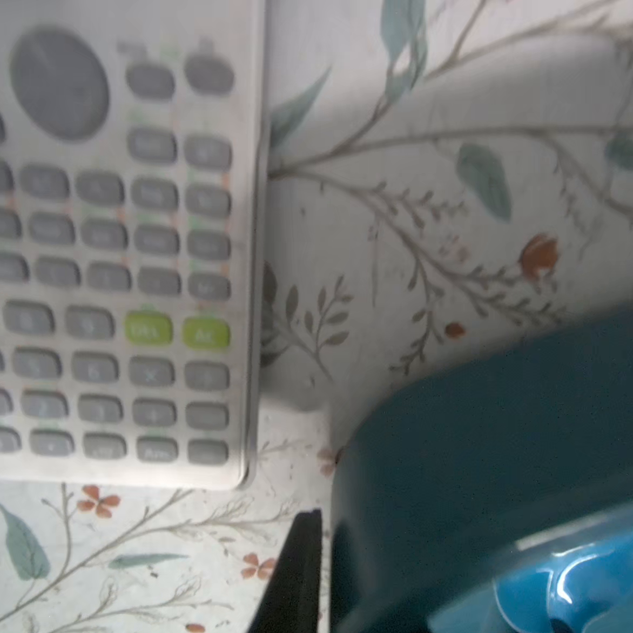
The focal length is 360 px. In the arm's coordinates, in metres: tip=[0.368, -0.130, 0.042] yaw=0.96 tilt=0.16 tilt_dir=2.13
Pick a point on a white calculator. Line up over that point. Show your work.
White calculator: pixel (68, 122)
Spot straight below the gripper: (331, 520)
Offset right in the image ≈ -0.053 m
Offset up in the image ≈ 0.091 m
Image right, in the arm's axes = (cos(yaw), sin(yaw)) = (cos(0.96), sin(0.96)) = (0.574, 0.819)
Image up, in the arm's axes = (-sin(yaw), cos(yaw)) = (-0.819, 0.574)
Move = offset right × image right + offset up × image up = -0.053 × (0.574, 0.819) + 0.091 × (-0.819, 0.574) = (-0.105, 0.009) m
New position = tip + move = (0.368, -0.130) + (-0.105, 0.009) = (0.263, -0.121) m
Distance to move = √((-0.105)² + 0.009²) = 0.105 m
Lined up to begin with (within 0.02 m)? 0.105 ≥ 0.02, so no
